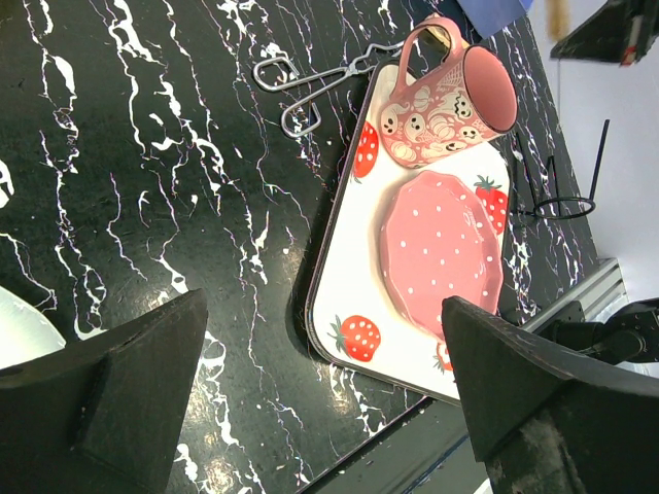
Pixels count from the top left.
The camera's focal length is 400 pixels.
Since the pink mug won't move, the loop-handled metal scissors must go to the right in the image to meet it.
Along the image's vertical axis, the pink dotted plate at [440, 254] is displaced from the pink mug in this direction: down.
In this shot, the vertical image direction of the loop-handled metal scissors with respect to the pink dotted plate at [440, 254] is up.
